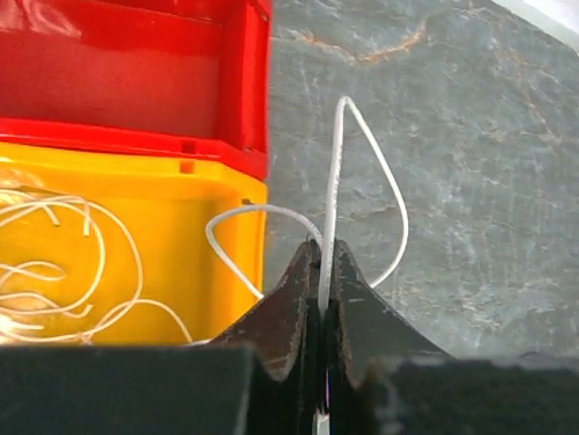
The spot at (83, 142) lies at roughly 24.5 centimetres from the camera.
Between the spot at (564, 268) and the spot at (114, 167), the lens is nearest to the spot at (114, 167).
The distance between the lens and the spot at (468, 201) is 41.5 centimetres.
